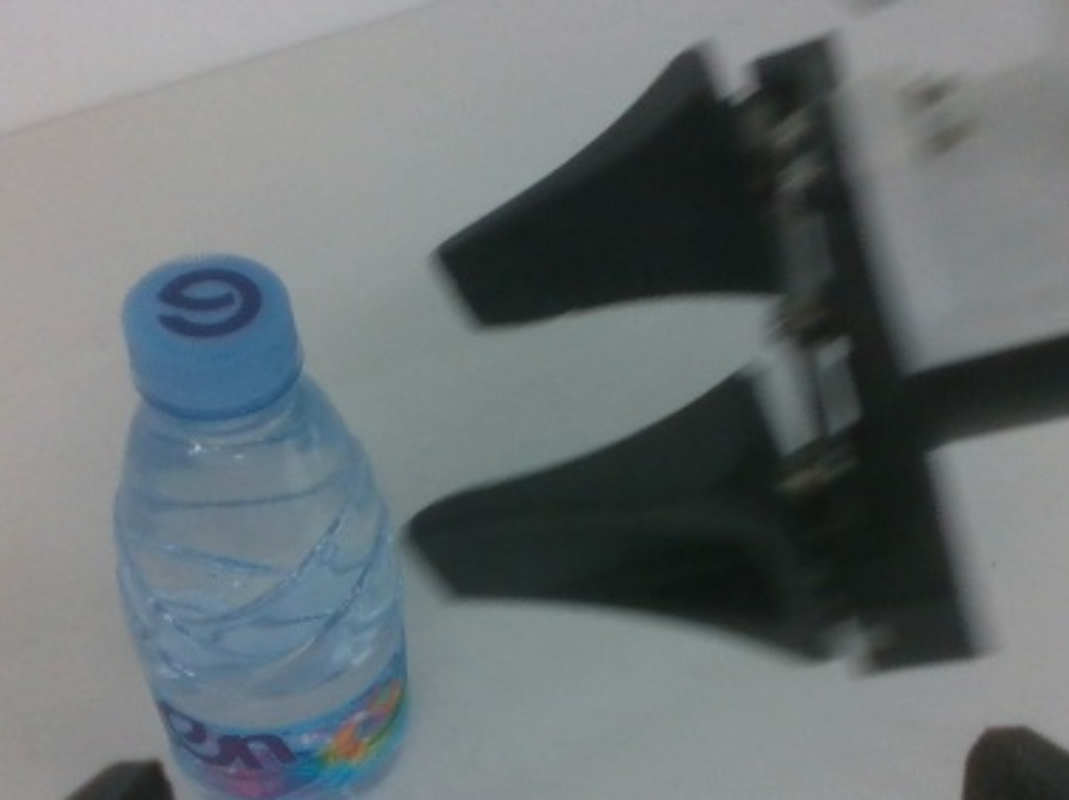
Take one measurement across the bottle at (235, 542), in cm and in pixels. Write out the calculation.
True size: about 6.0 cm
Opposite edges: (121, 563), (385, 516)
Apparent size = sqrt((385 - 121)^2 + (563 - 516)^2) = 268 px
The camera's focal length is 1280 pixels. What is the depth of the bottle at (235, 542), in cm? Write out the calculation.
Depth = focal length * true size / apparent size = 1280 * 6.0 / 268 = 28.7 cm
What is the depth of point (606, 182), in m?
0.255
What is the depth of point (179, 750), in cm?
32.1
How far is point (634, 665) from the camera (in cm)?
37.9
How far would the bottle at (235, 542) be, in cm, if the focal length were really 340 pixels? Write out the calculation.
Depth = focal length * true size / apparent size = 340 * 6.0 / 268 = 7.6 cm
